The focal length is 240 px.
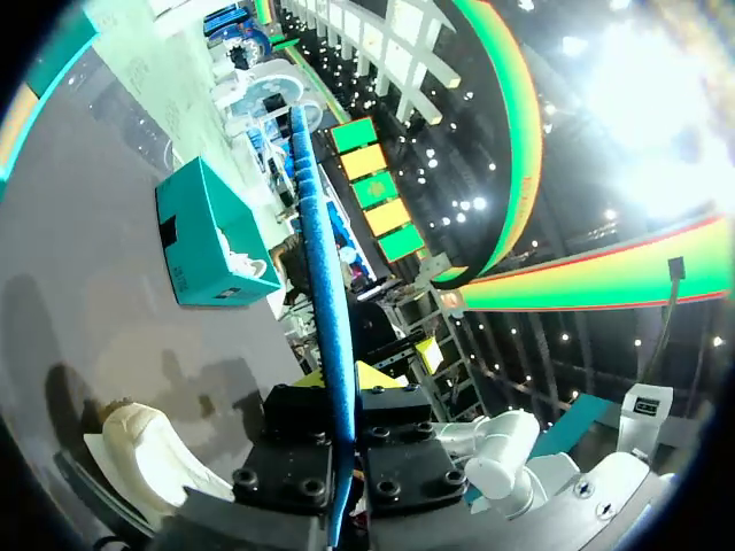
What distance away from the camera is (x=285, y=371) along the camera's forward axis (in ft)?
2.550

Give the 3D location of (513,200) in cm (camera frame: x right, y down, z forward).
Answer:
(300.0, -145.4, 388.5)

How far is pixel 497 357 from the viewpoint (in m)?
6.344

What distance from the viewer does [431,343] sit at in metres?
0.220

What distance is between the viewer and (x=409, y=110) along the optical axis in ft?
18.698

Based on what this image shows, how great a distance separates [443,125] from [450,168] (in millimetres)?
1183

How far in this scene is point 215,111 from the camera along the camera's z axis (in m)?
4.033

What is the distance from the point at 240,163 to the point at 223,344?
5.540m

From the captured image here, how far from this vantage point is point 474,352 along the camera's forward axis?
699.4cm

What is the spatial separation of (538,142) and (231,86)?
6384 mm

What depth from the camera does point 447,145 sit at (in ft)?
17.694

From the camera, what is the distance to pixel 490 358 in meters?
6.615

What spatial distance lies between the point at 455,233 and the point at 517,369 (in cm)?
448.3

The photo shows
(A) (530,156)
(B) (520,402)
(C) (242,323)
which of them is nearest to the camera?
(C) (242,323)

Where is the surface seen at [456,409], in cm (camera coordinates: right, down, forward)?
(107.5, 149.2, 225.2)

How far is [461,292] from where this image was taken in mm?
6342

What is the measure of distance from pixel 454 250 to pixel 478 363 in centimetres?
373.3

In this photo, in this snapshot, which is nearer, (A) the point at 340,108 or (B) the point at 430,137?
(B) the point at 430,137

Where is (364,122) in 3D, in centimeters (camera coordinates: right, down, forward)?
(16.2, -506.5, 693.1)

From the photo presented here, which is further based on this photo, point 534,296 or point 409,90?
point 409,90

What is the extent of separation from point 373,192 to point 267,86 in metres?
4.751

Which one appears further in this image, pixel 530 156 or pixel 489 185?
pixel 489 185

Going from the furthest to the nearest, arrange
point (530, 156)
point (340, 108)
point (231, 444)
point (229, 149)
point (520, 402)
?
point (340, 108) > point (520, 402) > point (229, 149) > point (530, 156) > point (231, 444)
